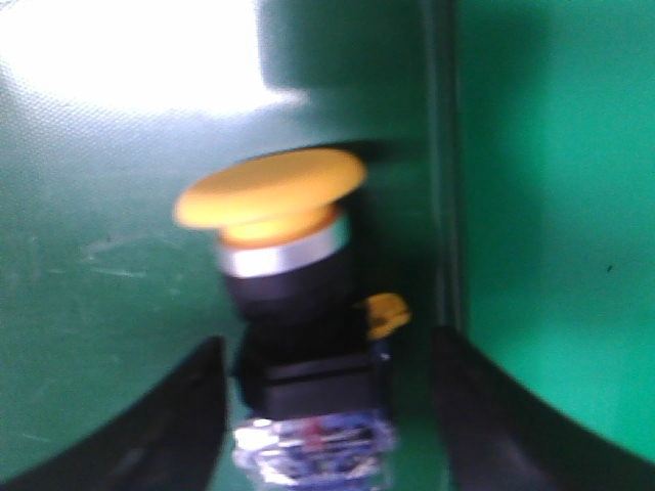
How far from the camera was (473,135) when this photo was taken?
17.8 centimetres

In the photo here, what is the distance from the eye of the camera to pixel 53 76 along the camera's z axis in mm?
124

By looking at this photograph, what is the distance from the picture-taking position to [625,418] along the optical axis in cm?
21.6

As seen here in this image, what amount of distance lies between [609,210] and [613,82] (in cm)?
4.6

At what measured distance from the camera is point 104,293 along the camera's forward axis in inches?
5.48

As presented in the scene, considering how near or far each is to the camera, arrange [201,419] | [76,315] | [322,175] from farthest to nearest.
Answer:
1. [76,315]
2. [322,175]
3. [201,419]

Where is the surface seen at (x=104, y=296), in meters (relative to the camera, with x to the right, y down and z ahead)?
(-0.060, 0.017, 0.140)

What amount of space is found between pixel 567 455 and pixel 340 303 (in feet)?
0.248

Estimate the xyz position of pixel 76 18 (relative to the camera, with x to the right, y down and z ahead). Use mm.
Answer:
(-59, -51, 121)

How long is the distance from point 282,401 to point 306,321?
2.1cm

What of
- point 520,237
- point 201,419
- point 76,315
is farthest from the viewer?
point 520,237

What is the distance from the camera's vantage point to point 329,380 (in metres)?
0.129

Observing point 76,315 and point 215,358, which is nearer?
point 215,358

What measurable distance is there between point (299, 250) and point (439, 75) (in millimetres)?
55

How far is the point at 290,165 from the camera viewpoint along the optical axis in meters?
0.121

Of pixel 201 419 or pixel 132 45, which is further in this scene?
pixel 132 45

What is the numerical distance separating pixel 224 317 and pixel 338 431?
4.4 cm

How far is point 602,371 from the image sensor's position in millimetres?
211

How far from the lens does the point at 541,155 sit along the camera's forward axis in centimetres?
18.5

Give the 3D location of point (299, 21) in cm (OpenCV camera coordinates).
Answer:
(-0.6, -5.0, 11.9)

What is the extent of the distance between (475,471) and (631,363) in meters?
0.157

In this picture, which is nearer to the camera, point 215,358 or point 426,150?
point 215,358

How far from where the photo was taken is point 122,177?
131mm
